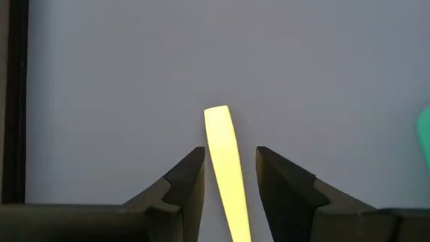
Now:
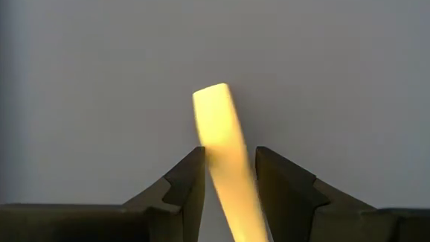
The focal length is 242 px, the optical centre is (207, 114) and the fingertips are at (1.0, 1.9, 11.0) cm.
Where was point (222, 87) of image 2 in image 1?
[225, 108]
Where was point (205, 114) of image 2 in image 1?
[212, 127]
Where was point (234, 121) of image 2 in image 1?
[232, 134]
